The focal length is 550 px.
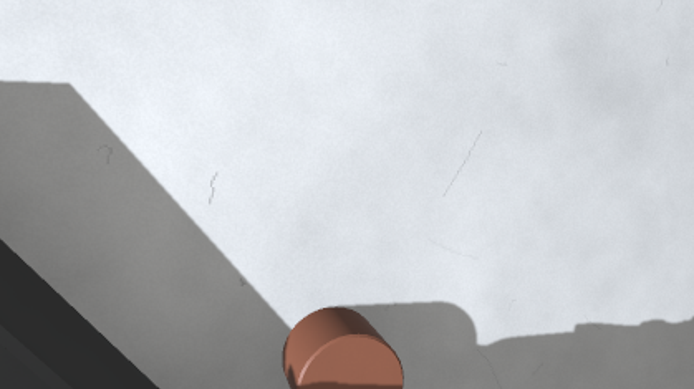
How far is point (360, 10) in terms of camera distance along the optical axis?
0.170 m

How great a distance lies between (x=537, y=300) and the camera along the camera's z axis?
20.3 centimetres

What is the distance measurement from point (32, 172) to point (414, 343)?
0.129 m

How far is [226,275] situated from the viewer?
16.9 cm

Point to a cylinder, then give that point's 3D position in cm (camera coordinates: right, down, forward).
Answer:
(342, 373), at (-0.1, 5.1, 15.6)

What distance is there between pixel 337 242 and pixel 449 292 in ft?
0.150

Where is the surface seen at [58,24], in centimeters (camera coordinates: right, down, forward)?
(-7.6, -4.5, 14.8)

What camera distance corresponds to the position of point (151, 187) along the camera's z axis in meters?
0.160

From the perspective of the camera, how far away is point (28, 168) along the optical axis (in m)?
0.151

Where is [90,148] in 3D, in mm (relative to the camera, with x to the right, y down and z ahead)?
(-71, -13, 154)

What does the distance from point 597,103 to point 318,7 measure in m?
0.107

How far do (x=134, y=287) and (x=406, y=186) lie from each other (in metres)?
0.089

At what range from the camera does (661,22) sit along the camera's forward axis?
0.201m

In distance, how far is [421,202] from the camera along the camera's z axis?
0.605 ft

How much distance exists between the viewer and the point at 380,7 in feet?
0.563
